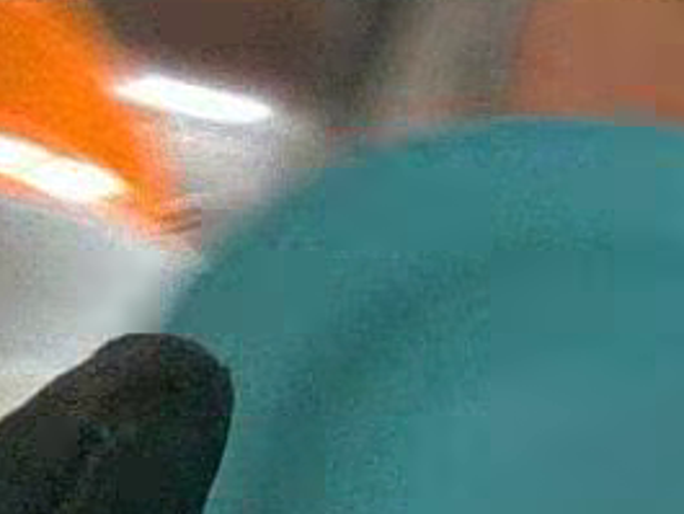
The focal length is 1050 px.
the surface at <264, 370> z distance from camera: 0.179 m
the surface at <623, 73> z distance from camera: 0.356 m
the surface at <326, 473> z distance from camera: 0.176 m
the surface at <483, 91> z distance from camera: 0.326 m
